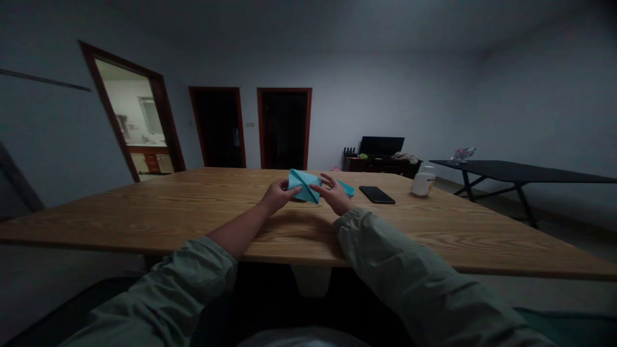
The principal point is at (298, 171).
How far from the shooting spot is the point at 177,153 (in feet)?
7.937

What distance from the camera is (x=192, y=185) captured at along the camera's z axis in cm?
67.0

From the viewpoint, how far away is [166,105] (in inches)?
80.84

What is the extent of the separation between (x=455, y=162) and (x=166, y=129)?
372.5cm

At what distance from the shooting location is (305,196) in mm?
405

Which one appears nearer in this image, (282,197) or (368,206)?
(282,197)

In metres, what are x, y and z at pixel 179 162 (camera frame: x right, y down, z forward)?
(-1.976, -0.192, 2.507)

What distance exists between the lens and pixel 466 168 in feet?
5.013

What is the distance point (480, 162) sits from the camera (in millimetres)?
1455

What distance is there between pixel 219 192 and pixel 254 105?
2.415 m

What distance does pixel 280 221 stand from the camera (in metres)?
0.398

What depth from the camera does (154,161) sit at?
8.281ft

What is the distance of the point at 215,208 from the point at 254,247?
0.219m

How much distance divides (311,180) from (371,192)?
0.330 metres

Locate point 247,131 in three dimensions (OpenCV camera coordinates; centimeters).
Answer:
(-87.3, -91.3, 257.9)

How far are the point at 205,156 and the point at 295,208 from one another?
300.8cm

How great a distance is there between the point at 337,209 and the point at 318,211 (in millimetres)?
93

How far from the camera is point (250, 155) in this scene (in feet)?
9.062

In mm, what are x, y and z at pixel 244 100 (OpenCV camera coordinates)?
(-854, -1498, 2387)
